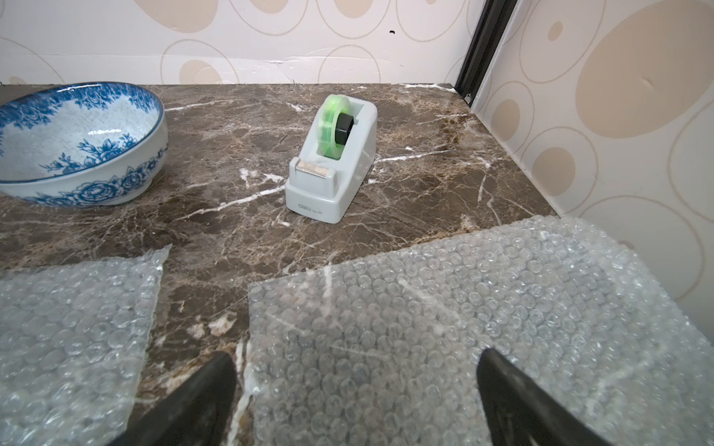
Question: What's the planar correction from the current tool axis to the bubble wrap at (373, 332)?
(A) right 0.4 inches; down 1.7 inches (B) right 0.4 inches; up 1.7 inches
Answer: A

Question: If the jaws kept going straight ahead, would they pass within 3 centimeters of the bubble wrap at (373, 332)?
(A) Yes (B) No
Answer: B

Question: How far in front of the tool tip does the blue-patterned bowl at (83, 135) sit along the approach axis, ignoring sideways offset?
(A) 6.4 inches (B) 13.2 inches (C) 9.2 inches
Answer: A

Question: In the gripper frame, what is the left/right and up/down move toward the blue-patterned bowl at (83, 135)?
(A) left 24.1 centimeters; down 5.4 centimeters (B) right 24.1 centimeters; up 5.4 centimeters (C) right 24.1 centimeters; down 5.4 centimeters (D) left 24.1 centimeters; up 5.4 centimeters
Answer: D

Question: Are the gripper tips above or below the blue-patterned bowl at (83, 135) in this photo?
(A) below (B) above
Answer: A

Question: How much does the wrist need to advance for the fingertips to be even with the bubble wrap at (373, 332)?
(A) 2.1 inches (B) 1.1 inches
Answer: A

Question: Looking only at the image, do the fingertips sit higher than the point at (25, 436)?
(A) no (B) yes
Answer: B

